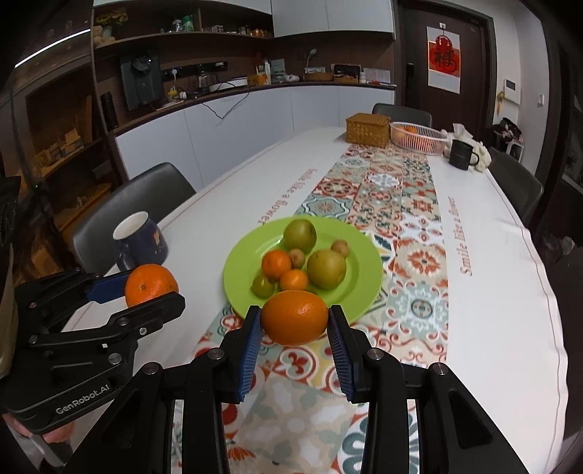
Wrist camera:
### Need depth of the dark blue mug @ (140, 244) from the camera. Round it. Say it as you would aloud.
thirty centimetres

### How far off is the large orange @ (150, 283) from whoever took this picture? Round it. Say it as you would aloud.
twelve centimetres

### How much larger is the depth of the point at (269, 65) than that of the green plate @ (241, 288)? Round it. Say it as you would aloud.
one hundred one centimetres

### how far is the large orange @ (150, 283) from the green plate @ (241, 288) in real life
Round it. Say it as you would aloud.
seventeen centimetres

